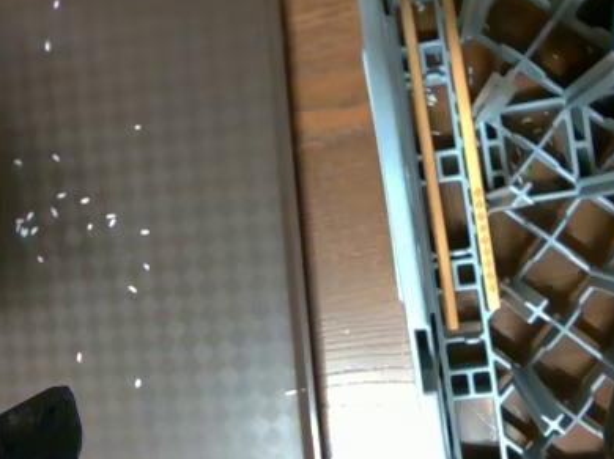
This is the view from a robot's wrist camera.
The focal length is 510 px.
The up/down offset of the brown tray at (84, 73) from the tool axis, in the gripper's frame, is 3 centimetres up.
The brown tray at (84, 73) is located 35 centimetres from the end effector's fingertips.
